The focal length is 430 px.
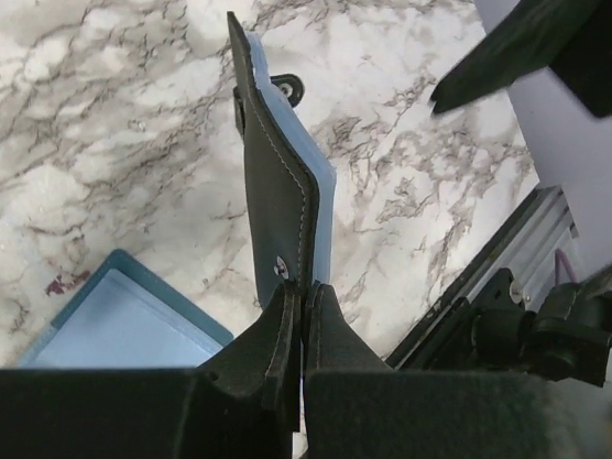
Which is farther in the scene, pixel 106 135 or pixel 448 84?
pixel 106 135

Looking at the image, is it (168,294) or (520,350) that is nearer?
(168,294)

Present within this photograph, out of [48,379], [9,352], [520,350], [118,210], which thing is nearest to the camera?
[48,379]

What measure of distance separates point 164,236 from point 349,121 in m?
0.208

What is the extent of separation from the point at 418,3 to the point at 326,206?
1.567 feet

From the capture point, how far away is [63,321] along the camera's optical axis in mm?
251

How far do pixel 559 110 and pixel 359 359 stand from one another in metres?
0.641

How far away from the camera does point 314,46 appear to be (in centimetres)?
39.5

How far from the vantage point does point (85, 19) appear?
285 mm

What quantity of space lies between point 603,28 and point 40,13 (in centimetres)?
30.6

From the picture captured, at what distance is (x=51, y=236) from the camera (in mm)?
260

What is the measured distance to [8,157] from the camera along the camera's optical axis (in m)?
0.252

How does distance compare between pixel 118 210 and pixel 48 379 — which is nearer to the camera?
pixel 48 379

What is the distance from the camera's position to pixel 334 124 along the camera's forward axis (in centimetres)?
39.9

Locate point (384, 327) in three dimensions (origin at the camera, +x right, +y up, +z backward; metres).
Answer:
(0.076, -0.094, -0.408)

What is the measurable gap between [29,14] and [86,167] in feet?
0.310

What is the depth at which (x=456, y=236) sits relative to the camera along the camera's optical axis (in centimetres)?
49.0

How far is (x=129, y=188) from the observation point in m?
0.288

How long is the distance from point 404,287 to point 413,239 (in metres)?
0.053

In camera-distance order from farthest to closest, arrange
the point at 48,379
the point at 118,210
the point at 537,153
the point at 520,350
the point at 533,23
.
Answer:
the point at 537,153, the point at 520,350, the point at 118,210, the point at 533,23, the point at 48,379

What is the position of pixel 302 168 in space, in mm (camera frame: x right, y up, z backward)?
(-1, 15, -111)

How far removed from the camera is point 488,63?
6.60 inches

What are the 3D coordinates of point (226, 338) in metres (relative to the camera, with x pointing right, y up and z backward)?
(-0.057, -0.078, -0.311)
